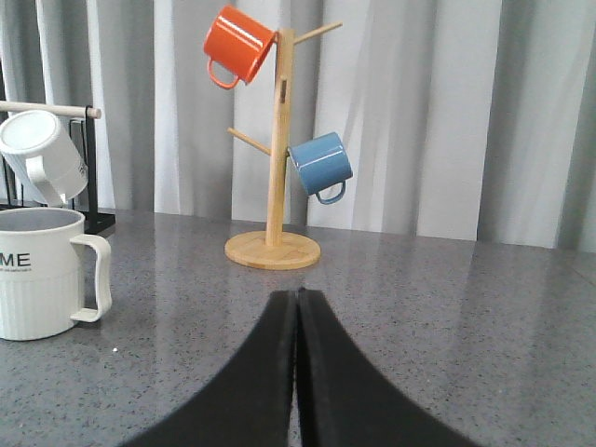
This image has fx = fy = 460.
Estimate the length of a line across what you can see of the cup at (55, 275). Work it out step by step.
True span ~ 11.8 cm
Edges: (55, 208), (55, 333)
Apparent span = 333 - 208 = 125 px
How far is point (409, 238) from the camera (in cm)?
74.6
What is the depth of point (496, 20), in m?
0.662
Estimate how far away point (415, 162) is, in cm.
75.5
